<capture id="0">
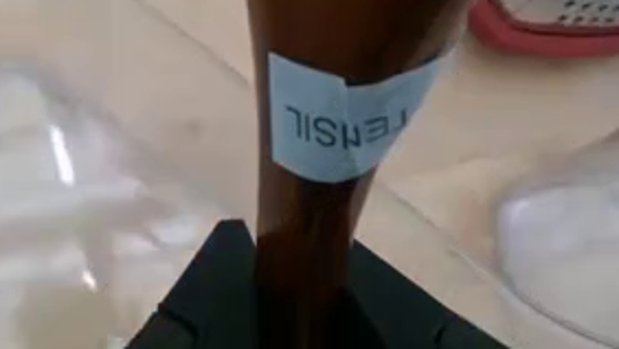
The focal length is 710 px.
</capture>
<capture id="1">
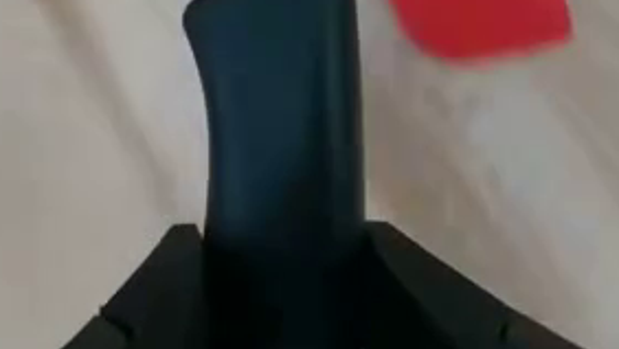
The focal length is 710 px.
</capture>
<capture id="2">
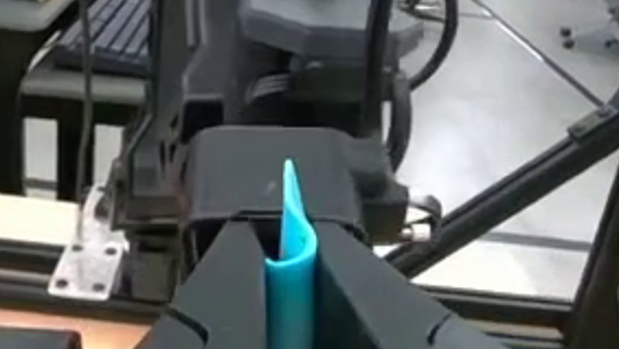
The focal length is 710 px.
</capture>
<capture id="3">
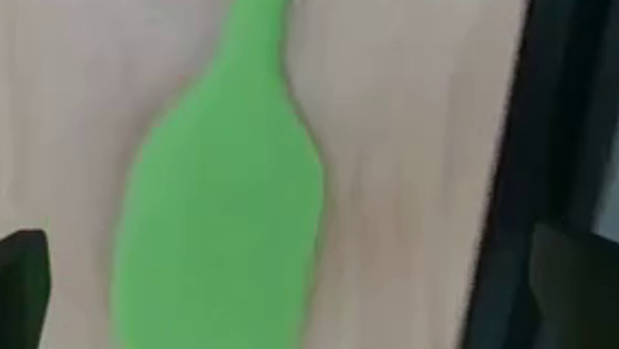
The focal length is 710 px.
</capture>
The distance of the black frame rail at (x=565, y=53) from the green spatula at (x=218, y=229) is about 6.6 centimetres.
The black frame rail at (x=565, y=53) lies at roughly 12.1 centimetres from the camera.
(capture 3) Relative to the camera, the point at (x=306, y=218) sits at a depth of 12.9 centimetres.
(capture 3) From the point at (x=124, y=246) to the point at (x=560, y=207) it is 7.7 centimetres.
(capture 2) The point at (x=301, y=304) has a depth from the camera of 9.4 centimetres.
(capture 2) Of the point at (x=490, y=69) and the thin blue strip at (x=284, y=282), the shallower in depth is the thin blue strip at (x=284, y=282).
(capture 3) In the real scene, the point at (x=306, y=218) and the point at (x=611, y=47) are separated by 5.7 centimetres, point to point.
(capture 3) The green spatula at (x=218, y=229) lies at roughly 13.0 centimetres from the camera.
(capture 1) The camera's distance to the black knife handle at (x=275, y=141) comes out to 9.1 centimetres.
